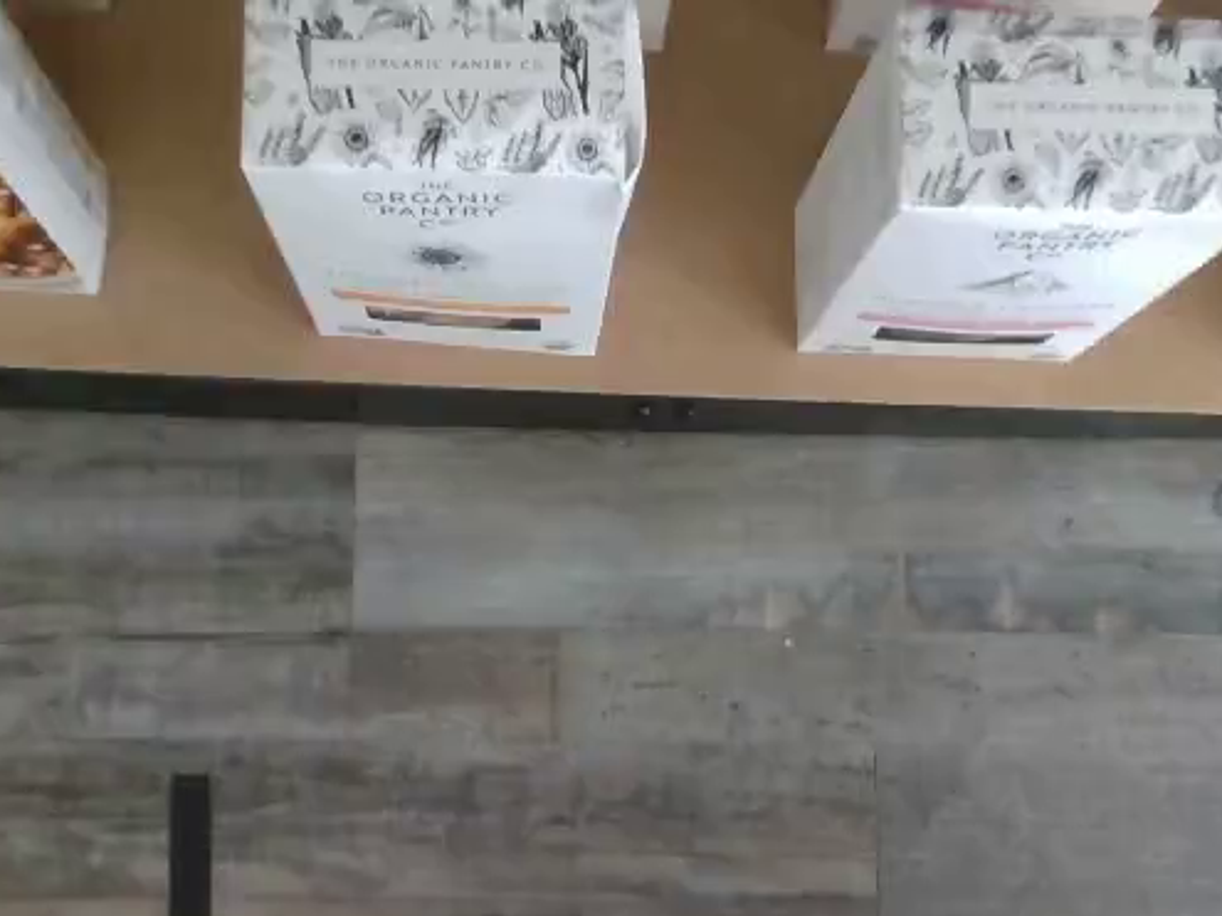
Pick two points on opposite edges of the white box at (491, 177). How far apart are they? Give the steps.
Actual size ≈ 12.1 cm
Edge pixels: (248, 177), (635, 177)
Apparent size = 635 - 248 = 387 px
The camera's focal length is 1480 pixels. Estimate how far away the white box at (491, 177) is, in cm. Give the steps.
Distance from the camera = focal length × actual size / apparent size = 1480 × 12.1 / 387 = 46.3 cm
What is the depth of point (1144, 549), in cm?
71.7
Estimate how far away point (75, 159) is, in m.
0.590
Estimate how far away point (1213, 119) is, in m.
0.473
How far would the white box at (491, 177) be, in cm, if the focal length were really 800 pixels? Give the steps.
Distance from the camera = focal length × actual size / apparent size = 800 × 12.1 / 387 = 25.0 cm
